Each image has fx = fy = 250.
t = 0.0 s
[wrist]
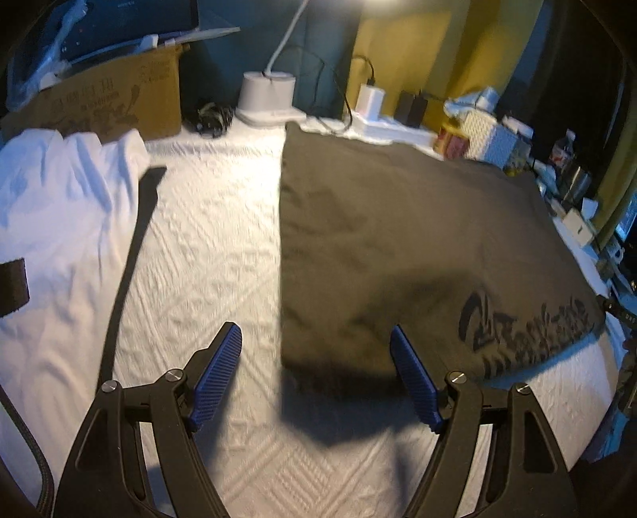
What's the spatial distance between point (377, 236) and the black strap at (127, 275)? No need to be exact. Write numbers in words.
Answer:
Eighteen centimetres.
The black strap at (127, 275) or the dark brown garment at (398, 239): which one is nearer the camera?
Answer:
The black strap.
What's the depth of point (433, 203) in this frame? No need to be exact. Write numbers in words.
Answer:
Twenty-four centimetres.
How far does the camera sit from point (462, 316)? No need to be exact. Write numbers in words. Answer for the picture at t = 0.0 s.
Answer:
Fourteen centimetres.
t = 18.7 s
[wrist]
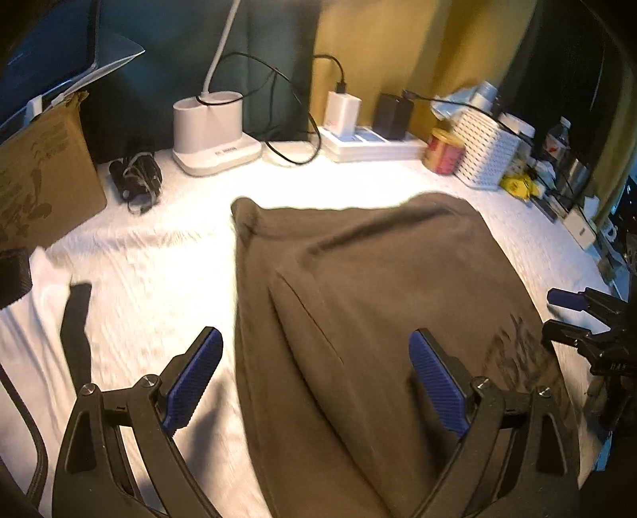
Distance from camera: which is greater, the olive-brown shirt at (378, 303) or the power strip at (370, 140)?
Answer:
The power strip.
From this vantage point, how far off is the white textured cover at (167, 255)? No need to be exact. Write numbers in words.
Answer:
Sixteen centimetres.
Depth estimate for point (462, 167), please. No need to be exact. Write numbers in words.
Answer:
Thirty-two centimetres.
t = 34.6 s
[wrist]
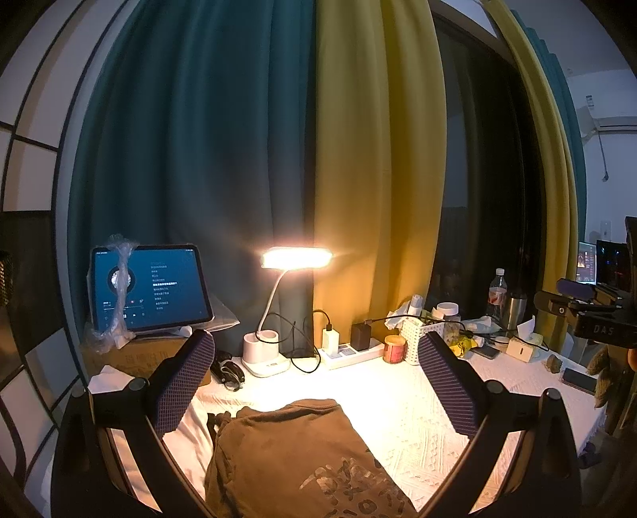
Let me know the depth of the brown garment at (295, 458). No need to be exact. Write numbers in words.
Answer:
Twenty-seven centimetres.
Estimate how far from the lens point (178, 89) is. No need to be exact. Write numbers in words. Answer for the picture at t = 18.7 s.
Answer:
Twenty centimetres.
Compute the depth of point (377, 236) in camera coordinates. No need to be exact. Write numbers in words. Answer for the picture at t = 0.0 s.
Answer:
Eighteen centimetres.
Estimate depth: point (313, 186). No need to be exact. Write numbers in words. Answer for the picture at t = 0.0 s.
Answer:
Twenty-one centimetres.
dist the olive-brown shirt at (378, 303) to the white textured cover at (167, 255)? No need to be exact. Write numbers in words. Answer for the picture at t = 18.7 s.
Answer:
Sixteen centimetres.
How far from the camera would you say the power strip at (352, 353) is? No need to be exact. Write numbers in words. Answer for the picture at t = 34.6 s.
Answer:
Sixty centimetres.
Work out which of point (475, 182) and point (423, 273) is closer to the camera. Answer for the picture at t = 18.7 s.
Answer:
Point (423, 273).
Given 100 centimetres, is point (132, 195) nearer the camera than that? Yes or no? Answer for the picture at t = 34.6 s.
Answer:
Yes.
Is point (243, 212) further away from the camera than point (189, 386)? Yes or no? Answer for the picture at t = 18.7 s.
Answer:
Yes.
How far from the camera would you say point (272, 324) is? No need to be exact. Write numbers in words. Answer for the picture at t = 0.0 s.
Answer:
Thirteen centimetres.
